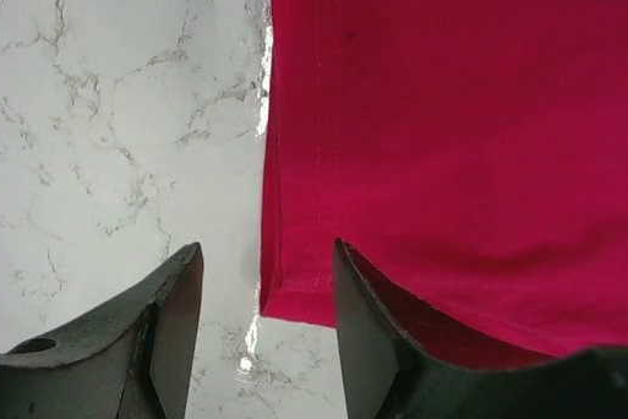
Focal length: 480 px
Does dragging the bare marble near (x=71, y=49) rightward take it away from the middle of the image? No
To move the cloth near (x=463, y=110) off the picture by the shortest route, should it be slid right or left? Right
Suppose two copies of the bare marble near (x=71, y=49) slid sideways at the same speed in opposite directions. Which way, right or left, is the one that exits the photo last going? Right
